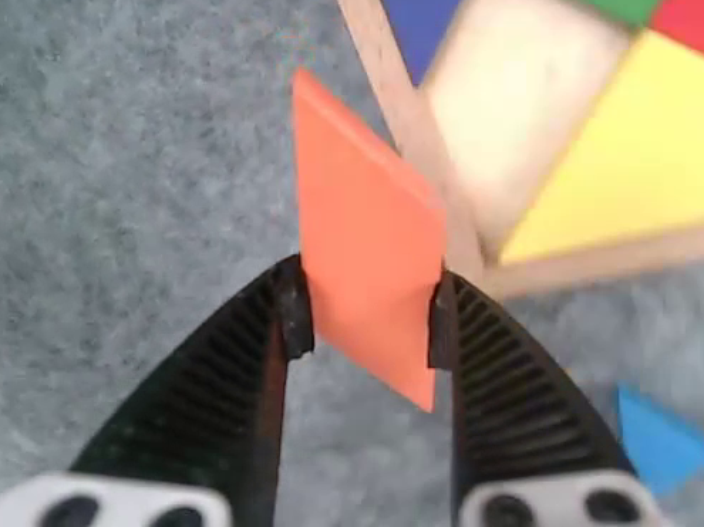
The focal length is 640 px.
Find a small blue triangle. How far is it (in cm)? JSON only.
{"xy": [660, 443], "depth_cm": 19.4}
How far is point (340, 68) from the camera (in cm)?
16.7
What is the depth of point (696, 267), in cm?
17.5
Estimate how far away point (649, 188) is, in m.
0.16
